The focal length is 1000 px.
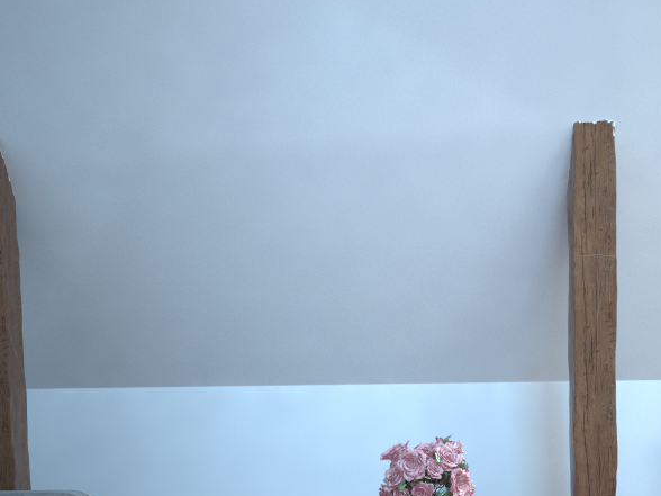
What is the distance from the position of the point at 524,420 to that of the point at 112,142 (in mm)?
1995

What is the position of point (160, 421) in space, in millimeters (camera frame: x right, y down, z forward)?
(-728, 745, 4325)

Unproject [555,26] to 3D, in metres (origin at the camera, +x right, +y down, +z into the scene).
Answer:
(0.75, -0.74, 3.31)

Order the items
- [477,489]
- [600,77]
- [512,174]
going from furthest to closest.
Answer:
[477,489], [512,174], [600,77]

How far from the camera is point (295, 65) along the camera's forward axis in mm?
3470

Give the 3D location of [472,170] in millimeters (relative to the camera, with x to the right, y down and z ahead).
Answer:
(520, -284, 3630)

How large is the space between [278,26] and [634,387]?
2.09 metres

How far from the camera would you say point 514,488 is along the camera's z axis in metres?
4.11

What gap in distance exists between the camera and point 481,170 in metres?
3.63

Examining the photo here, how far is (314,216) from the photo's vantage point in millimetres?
3801

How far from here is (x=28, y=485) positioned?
389 cm

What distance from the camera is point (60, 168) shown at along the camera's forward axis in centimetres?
378

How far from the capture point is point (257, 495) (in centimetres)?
424

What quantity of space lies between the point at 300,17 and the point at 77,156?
1004 mm

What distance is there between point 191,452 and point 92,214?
1125 millimetres

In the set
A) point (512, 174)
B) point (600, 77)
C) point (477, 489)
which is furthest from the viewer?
point (477, 489)

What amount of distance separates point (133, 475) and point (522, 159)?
84.1 inches

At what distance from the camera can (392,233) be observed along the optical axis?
3810mm

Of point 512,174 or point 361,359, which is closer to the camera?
point 512,174

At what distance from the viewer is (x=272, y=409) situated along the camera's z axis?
4277 millimetres

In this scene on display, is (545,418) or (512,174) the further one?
(545,418)

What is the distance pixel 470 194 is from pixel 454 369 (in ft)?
2.81
